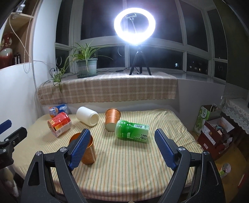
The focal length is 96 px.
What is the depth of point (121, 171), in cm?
21.7
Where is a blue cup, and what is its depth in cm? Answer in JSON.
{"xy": [58, 110], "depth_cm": 47.4}
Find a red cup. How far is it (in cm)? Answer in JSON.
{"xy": [59, 124], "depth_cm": 32.7}
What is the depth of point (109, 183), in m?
0.18
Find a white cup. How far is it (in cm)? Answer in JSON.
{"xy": [87, 116], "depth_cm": 39.1}
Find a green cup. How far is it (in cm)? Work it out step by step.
Location: (132, 131)
Edge pixels: (115, 128), (148, 134)
Apparent size = √((148 - 115)² + (134 - 128)²) = 34 px
Real size ≈ 11.3 cm
Depth = focal length · real size / apparent size = 96 · 11.3 / 34 = 31.9 cm
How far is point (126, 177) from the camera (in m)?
0.20
